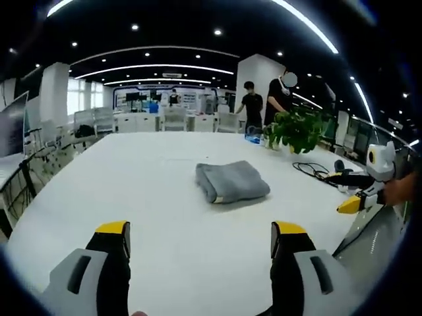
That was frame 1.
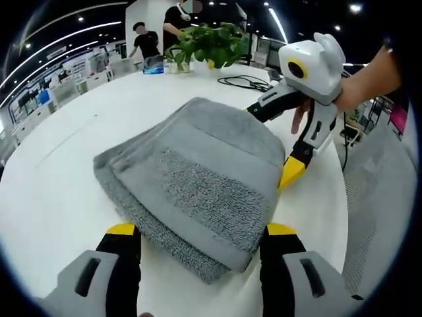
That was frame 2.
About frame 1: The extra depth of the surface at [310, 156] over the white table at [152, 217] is 2.0 feet.
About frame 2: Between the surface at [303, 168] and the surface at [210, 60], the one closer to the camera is the surface at [303, 168].
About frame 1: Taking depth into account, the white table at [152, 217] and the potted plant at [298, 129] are 2.7 feet apart.
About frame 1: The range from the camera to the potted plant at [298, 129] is 2.2 feet.
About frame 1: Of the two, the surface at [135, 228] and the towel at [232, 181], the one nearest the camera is the surface at [135, 228].
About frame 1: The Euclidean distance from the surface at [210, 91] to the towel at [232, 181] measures 20.1 feet.
